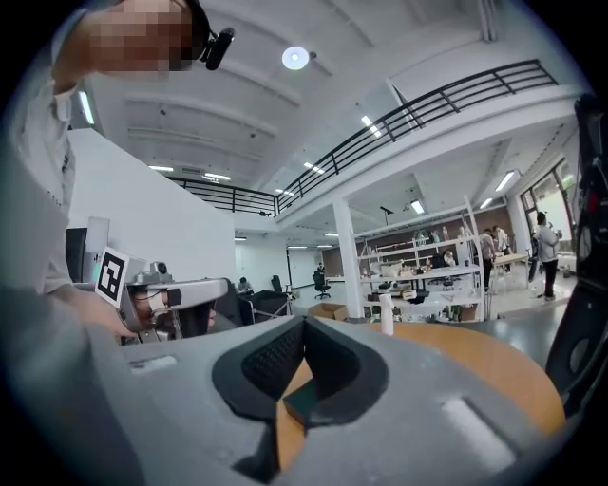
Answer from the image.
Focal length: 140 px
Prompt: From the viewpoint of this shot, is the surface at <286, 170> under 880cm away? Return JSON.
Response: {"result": true}

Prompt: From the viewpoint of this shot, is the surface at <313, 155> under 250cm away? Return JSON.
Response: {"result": false}

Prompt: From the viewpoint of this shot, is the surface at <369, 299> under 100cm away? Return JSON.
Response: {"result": false}

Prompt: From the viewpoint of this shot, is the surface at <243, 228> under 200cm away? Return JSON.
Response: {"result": false}

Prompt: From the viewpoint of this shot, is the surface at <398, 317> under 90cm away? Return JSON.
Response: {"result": false}

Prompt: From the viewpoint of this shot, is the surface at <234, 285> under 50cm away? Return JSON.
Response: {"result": false}

